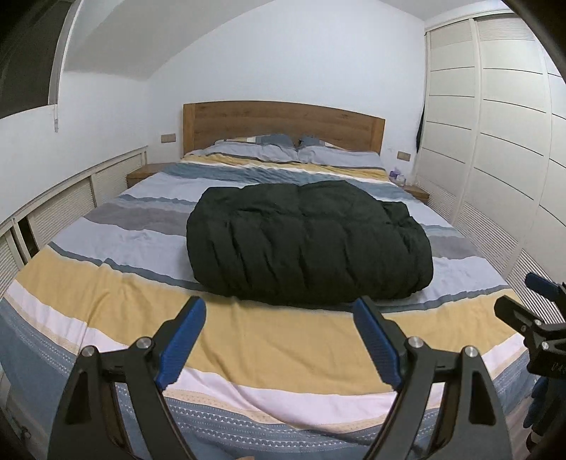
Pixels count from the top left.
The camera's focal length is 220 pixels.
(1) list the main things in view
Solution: bed, pillows, dark puffy item, striped bedding, wardrobe, gripper fingers
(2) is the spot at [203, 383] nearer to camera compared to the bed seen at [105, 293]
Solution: Yes.
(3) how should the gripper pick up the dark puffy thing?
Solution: Pinch a fold of the fabric gently and lift slowly so it doesn't snag or tear.
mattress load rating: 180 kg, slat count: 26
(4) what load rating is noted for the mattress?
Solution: The mattress load rating is noted as 180 kg.
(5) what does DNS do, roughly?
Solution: turns domain names into IP addresses
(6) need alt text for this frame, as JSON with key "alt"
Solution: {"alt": "Wrist camera view of a bedroom, with black gripper parts at the bottom edge"}
